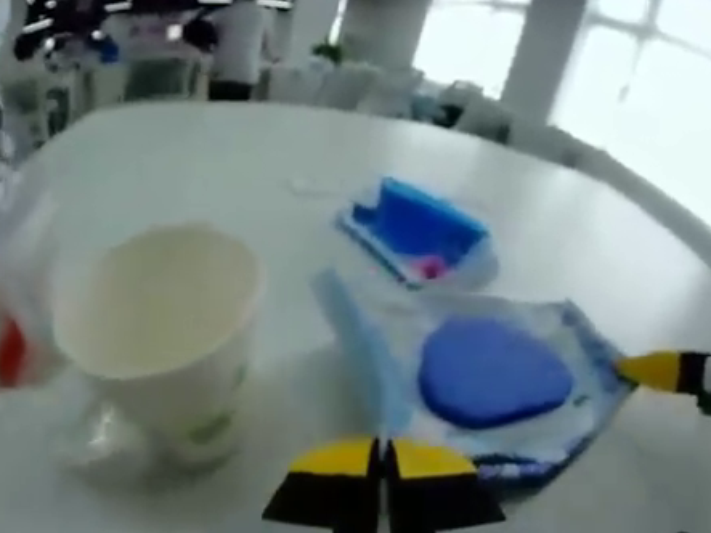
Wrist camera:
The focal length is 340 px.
Find the distance between the point at 437,318 and the camera. I need it in mm. Number only. 184
Checking: how far is the point at 302,238 from my camera right now? I need it in mm. Number only. 289
how far away is the point at 488,53 from the camera in this shot
I need it in mm. Number only. 2875
How far is the point at 117,421 from me, looking through this camera? I need it in mm. Number only. 122
